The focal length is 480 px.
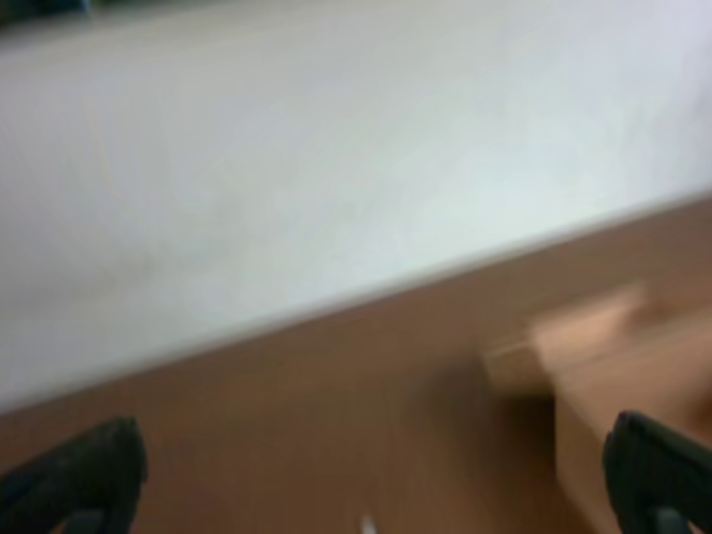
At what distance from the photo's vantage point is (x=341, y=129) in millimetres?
558

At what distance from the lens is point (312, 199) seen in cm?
59.0

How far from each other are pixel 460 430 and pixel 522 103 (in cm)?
39.8

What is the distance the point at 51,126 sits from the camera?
0.503m

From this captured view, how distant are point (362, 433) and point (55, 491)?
406mm

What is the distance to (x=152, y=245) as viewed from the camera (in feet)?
1.895

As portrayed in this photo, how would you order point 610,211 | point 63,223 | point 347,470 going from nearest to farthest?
point 347,470
point 63,223
point 610,211

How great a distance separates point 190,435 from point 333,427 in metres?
0.155

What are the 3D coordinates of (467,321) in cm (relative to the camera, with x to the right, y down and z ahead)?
(13.3, 6.4, 56.3)

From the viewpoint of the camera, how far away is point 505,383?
0.465m

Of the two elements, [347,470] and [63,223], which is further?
[63,223]

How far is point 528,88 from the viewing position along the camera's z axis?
0.577 meters

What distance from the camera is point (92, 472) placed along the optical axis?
0.081 meters

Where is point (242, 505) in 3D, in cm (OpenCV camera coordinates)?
(-9.8, 20.6, 42.0)

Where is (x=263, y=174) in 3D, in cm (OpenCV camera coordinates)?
(-10.7, -10.8, 56.5)

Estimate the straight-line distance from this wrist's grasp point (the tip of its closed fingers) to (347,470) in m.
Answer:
0.360

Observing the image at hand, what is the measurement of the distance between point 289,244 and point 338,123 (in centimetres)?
15.9

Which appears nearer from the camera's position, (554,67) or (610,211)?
(554,67)

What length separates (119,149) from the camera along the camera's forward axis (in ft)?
1.720

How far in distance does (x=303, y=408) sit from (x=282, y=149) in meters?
0.288

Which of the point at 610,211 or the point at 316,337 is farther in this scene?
the point at 610,211

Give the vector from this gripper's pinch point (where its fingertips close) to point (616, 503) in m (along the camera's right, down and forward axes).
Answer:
(0.046, 0.011, -0.007)

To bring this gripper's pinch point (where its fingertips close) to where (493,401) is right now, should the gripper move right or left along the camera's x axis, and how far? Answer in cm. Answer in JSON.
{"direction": "right", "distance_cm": 12.7}

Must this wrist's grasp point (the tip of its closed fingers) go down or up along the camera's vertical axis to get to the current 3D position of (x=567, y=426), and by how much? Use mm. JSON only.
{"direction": "down", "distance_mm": 82}

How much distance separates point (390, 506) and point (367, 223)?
1.118 ft

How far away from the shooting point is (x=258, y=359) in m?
0.589

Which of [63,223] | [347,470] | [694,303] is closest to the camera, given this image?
[347,470]
